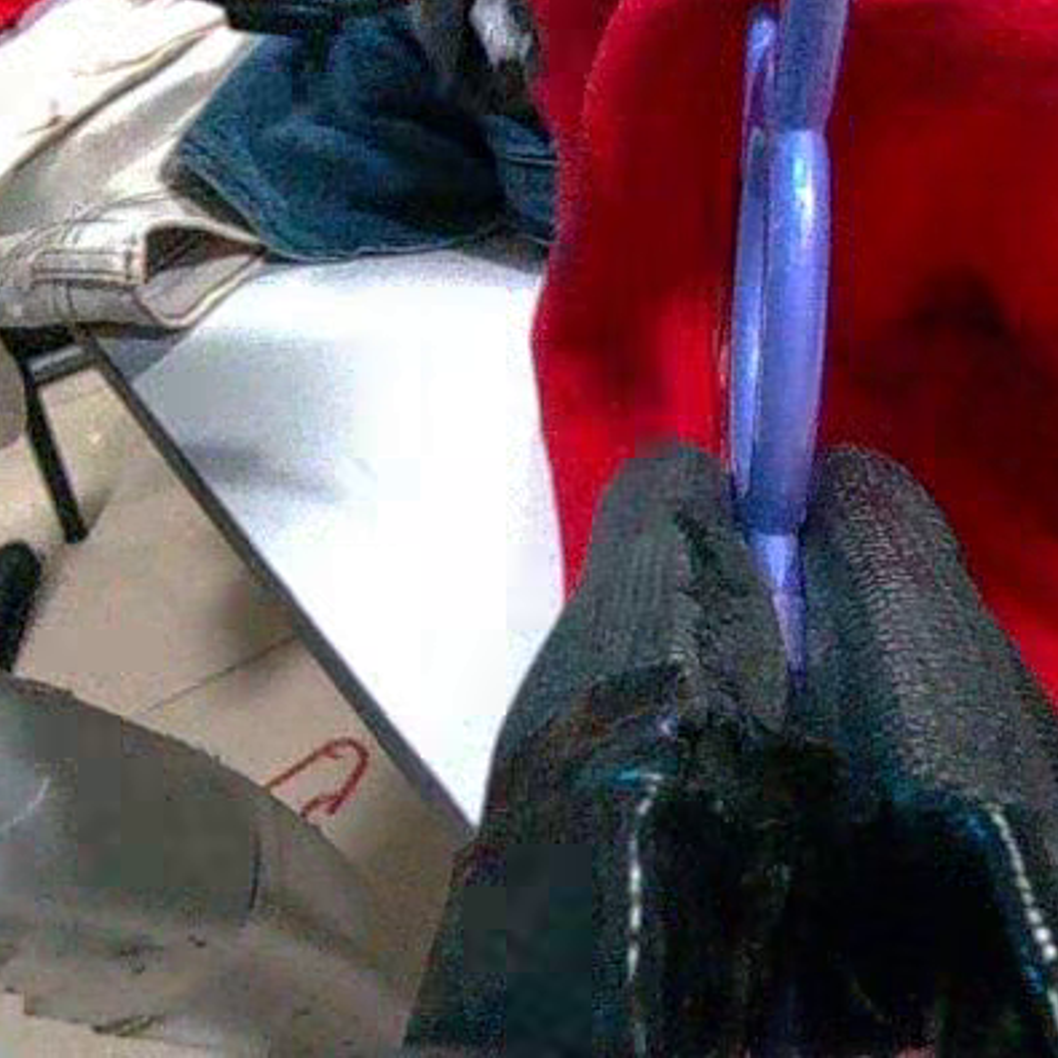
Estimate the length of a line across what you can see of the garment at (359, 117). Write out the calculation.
Actual size: about 8.9 cm
Edges: (351, 21), (372, 253)
Apparent size = sqrt((372 - 351)^2 + (253 - 21)^2) = 233 px
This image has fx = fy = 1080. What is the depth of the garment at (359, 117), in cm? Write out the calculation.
Depth = focal length * actual size / apparent size = 1080 * 8.9 / 233 = 41.3 cm
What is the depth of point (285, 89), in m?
0.44
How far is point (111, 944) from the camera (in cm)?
36.9
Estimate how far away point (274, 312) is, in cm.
39.2
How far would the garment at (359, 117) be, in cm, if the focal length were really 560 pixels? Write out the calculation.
Depth = focal length * actual size / apparent size = 560 * 8.9 / 233 = 21.4 cm
